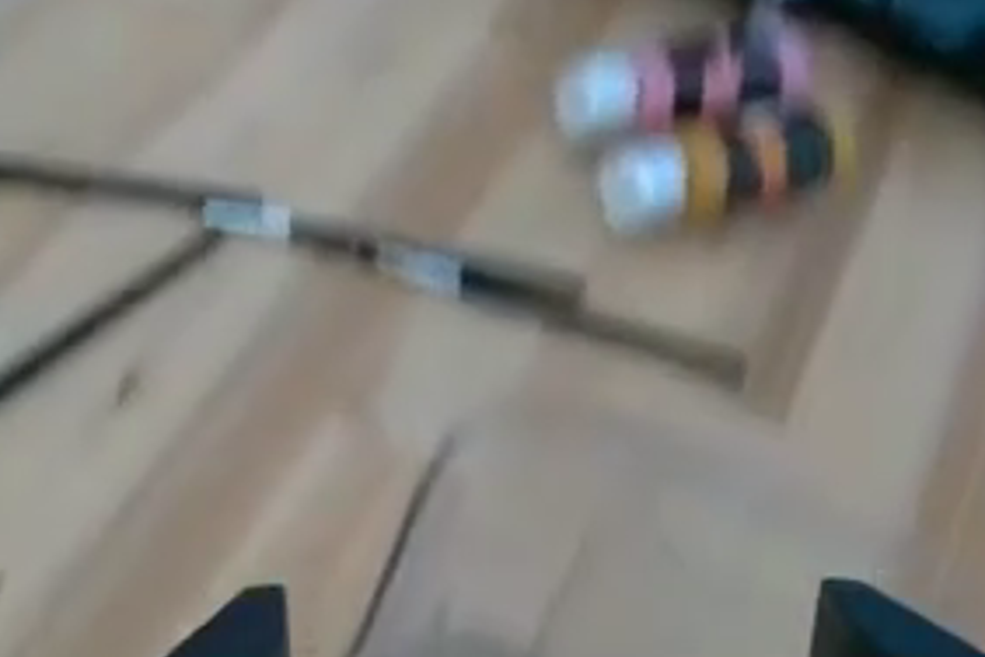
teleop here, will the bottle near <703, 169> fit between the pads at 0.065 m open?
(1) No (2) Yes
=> (2) Yes
